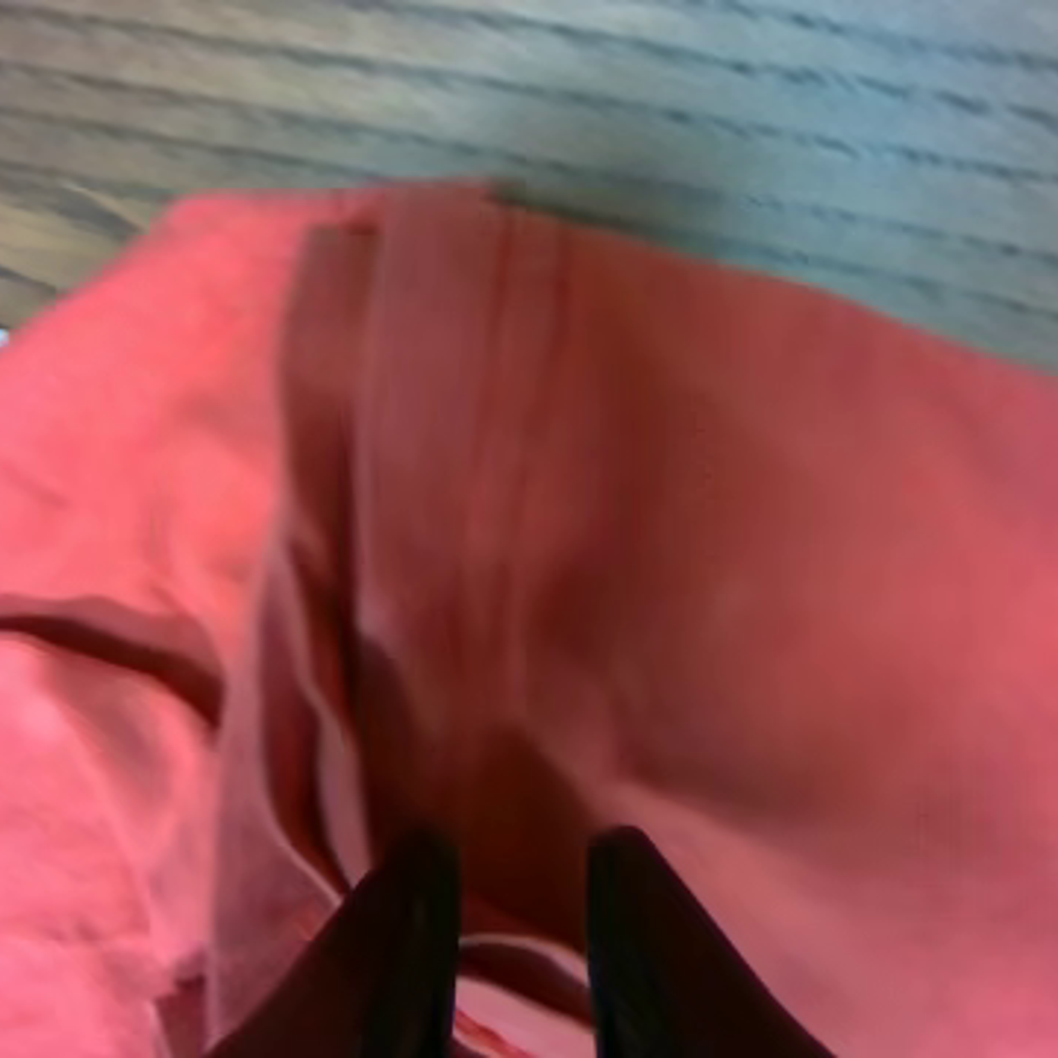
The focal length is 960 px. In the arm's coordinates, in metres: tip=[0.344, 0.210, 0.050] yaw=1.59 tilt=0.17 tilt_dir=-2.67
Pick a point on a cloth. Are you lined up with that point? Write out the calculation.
Cloth: pixel (456, 518)
Spot straight below the gripper: (537, 712)
Gap right in the image ≈ -0.010 m
Gap up in the image ≈ 0.026 m
Image right, in the arm's axes = (cos(yaw), sin(yaw)) = (cos(1.59), sin(1.59)) = (-0.019, 1.000)
Image up, in the arm's axes = (-sin(yaw), cos(yaw)) = (-1.000, -0.019)
Move = gap right · image right + gap up · image up = -0.010 · (-0.019, 1.000) + 0.026 · (-1.000, -0.019) = (-0.026, -0.010) m
Goal = tip + move = (0.344, 0.210) + (-0.026, -0.010) = (0.318, 0.200) m
Distance to move = √((-0.026)² + (-0.010)²) = 0.028 m
Lined up (within 0.02 m)? 0.028 ≥ 0.02, so no
